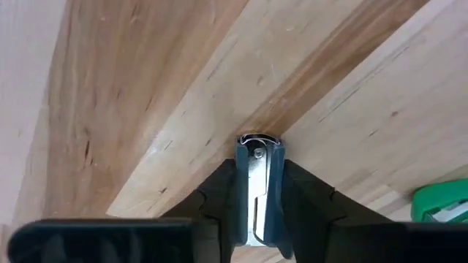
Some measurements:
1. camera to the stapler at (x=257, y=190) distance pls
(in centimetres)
10.5 centimeters
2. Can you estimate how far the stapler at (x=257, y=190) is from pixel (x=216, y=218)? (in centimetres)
4.8 centimeters
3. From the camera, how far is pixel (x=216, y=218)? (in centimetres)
6.0 centimeters
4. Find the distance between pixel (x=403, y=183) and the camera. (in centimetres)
12.6 centimeters
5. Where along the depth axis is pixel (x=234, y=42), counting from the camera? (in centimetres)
7.7 centimeters
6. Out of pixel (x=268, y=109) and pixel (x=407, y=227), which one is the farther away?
Pixel (x=268, y=109)
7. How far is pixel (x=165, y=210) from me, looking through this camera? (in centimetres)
13.9 centimeters
